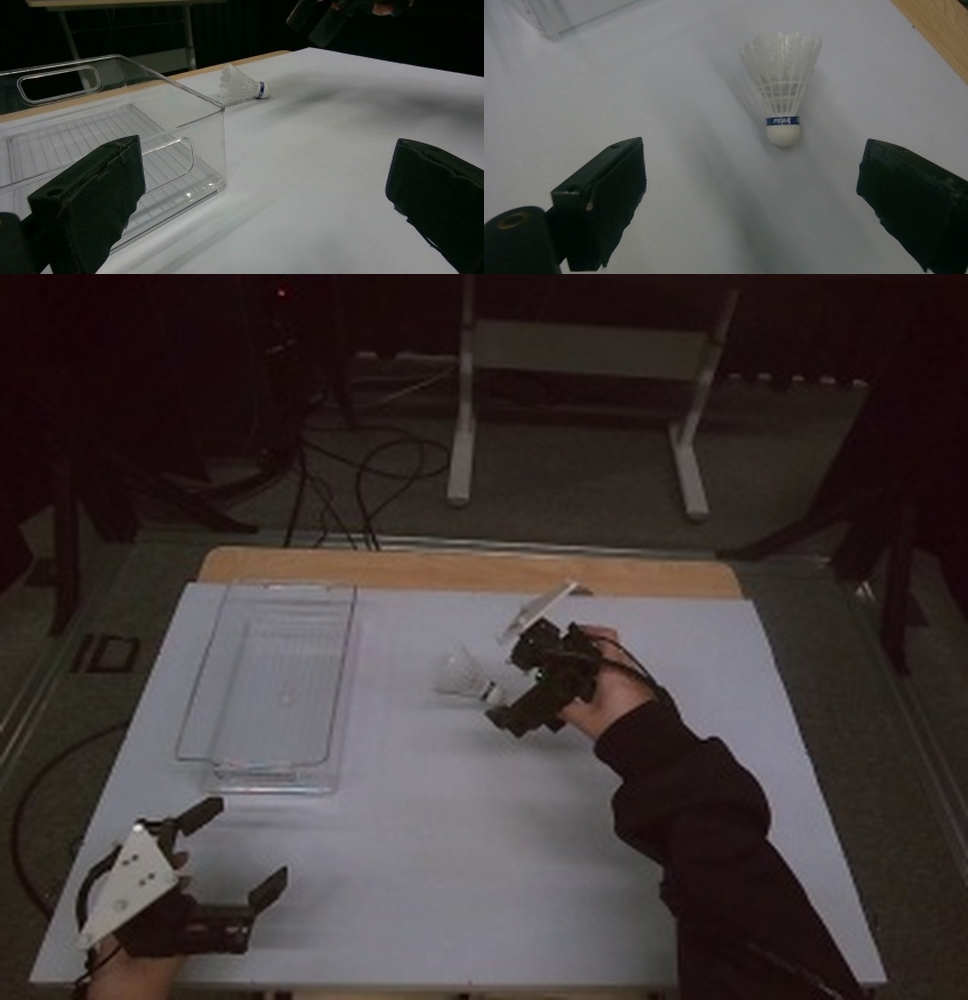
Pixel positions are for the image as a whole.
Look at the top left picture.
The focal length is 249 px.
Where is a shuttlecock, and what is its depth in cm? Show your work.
Pixel: (243, 87)
Edge pixels: (238, 68), (245, 100)
Size in the image = √((245 − 238)² + (100 − 68)²) = 33 px
Actual size ≈ 5.0 cm
Distance from the camera = focal length × actual size ÷ size in the image = 249 × 5.0 ÷ 33 = 37.7 cm
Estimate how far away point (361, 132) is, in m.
0.313
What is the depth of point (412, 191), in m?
0.077
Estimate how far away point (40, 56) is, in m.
1.716
